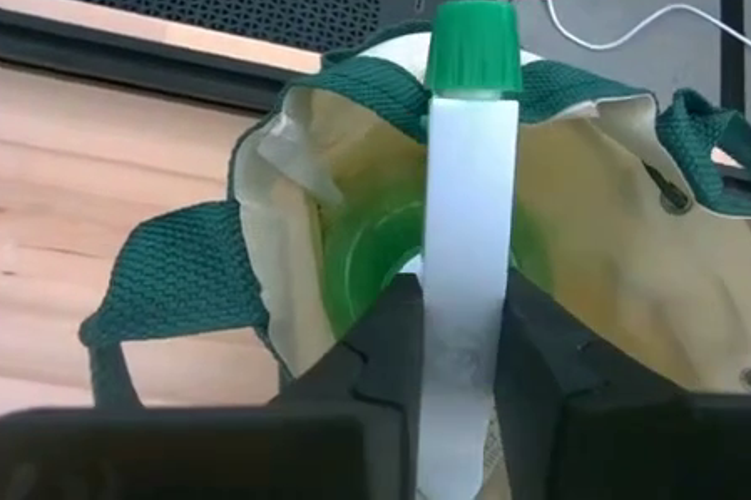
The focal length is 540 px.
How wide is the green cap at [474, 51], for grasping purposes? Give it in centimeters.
1.5 centimeters
